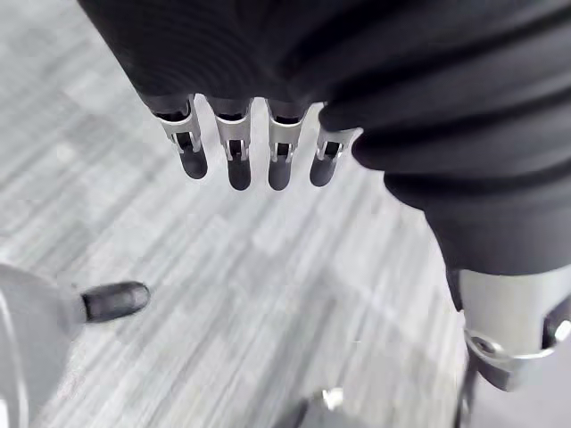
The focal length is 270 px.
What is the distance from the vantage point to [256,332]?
2.129ft

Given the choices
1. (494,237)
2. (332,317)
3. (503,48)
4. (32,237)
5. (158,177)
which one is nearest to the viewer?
(503,48)

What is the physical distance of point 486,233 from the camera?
95mm

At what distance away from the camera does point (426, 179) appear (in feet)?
0.24

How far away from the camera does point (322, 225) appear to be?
31.67 inches

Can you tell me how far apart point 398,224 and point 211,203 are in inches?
26.00

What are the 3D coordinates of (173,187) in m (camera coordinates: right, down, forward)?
(-0.277, -0.081, 0.627)

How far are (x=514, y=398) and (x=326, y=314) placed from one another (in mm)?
525

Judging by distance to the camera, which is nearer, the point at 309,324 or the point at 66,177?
the point at 66,177

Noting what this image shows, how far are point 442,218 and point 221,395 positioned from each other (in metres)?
0.65

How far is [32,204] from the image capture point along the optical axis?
50.5 centimetres

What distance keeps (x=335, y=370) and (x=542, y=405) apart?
1.836 ft

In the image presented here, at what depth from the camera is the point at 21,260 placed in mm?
481

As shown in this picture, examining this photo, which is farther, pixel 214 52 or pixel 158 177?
pixel 158 177

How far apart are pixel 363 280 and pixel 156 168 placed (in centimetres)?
65.3

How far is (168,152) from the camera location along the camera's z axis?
0.64m

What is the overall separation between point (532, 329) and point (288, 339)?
0.63 m

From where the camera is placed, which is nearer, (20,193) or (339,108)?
(339,108)

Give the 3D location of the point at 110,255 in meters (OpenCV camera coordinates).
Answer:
(-0.369, 0.066, 0.546)

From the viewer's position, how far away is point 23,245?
48.7 centimetres

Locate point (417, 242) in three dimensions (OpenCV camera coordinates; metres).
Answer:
(0.466, 0.072, 1.003)

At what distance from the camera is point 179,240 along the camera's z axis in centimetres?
61.1

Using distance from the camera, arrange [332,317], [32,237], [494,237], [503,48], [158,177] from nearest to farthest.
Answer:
[503,48]
[494,237]
[32,237]
[158,177]
[332,317]
